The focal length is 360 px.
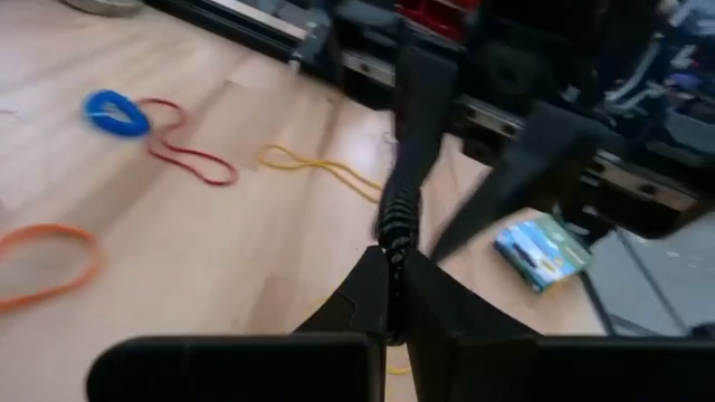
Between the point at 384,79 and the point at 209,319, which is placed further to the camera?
the point at 209,319

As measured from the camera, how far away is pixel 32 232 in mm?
221

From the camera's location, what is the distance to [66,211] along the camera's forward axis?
9.46 inches

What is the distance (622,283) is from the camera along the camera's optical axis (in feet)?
7.42

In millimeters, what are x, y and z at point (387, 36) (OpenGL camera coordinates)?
(13, 81, -173)

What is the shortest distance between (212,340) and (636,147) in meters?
0.17

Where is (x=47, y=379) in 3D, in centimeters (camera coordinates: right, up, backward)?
(-15.2, -8.5, -17.4)

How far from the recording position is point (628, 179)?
0.486ft

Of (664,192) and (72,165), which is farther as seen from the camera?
(72,165)

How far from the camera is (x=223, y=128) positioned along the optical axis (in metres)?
0.37

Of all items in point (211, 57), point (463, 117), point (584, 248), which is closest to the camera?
point (463, 117)

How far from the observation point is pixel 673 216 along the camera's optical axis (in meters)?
0.15

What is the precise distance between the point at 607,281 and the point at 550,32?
256.9 centimetres

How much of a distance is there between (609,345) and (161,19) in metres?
0.61

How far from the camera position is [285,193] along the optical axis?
33.5 centimetres

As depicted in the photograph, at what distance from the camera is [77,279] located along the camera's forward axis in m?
0.21

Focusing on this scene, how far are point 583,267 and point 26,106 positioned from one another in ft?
1.81
